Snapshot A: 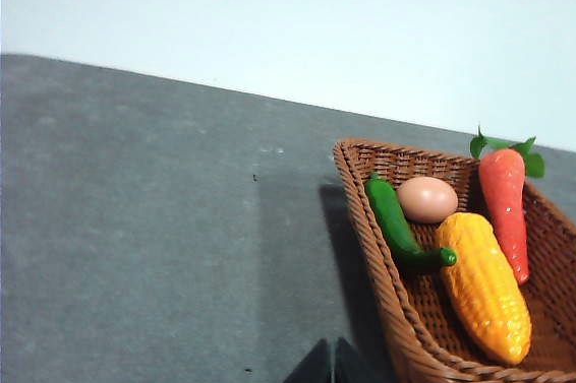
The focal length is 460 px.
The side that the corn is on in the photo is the right.
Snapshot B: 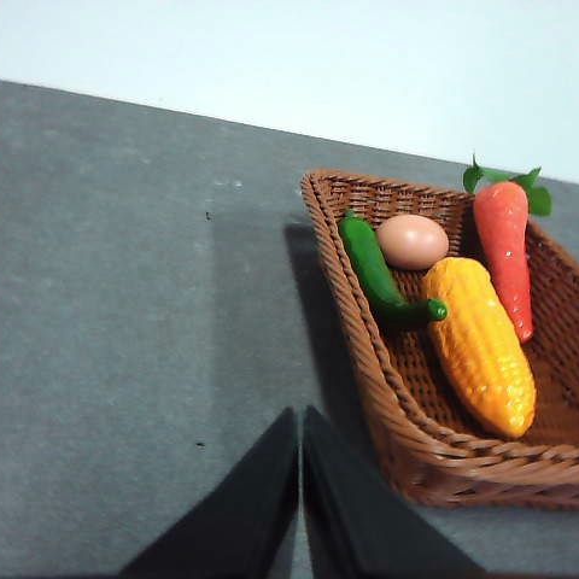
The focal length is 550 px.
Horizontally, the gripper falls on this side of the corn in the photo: left
